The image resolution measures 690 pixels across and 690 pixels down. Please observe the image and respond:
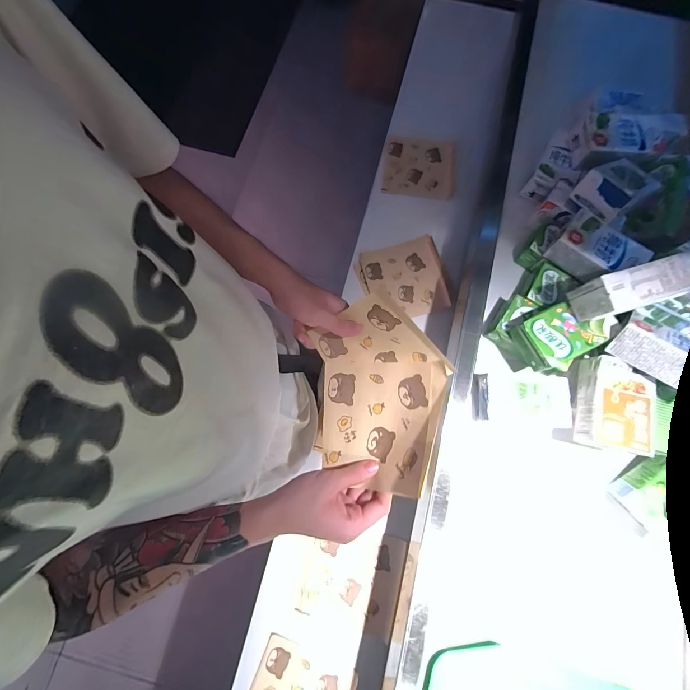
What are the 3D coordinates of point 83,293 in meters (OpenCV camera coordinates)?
(-0.144, -0.028, 0.178)

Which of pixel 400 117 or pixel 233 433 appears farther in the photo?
pixel 400 117

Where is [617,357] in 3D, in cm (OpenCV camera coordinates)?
(32.8, 1.5, 38.9)

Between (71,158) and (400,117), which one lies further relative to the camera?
(400,117)

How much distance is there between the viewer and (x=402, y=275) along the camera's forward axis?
637 millimetres

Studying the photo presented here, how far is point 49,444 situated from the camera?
0.162 meters

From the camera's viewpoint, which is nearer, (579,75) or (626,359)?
(626,359)

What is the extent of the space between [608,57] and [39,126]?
3.658ft

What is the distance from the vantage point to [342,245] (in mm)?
1855

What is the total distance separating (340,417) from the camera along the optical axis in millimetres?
375

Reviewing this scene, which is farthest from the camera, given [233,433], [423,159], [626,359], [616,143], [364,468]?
[423,159]

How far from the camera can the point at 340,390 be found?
0.380 metres

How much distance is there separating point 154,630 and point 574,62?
2.383 meters

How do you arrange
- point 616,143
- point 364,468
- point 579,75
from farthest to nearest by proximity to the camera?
point 579,75 → point 616,143 → point 364,468

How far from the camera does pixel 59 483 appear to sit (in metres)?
0.170

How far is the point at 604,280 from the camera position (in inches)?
13.67

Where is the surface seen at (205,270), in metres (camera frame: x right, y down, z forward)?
(-0.121, -0.065, 0.281)

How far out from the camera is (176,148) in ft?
1.013

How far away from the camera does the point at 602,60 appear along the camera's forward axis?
0.757 metres

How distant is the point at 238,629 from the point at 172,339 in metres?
1.766

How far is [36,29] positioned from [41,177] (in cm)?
12.2

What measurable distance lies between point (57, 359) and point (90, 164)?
112mm

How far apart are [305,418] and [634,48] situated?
1.074m
